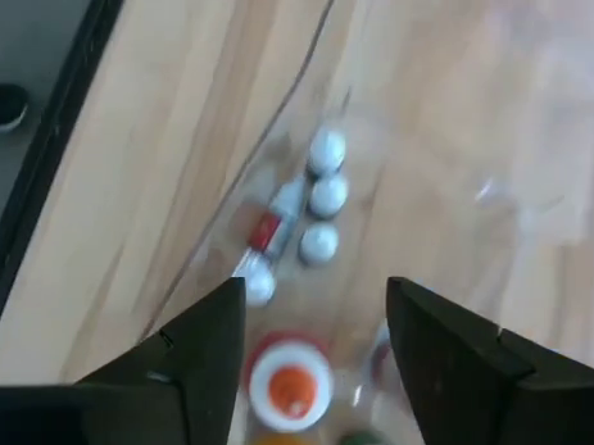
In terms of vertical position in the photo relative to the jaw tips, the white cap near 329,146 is further up.
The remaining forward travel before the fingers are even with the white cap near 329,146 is 11.4 cm.
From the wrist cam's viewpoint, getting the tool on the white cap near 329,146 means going up.
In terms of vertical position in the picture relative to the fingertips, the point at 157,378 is further down.
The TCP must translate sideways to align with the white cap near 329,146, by 1.1 cm to the right.
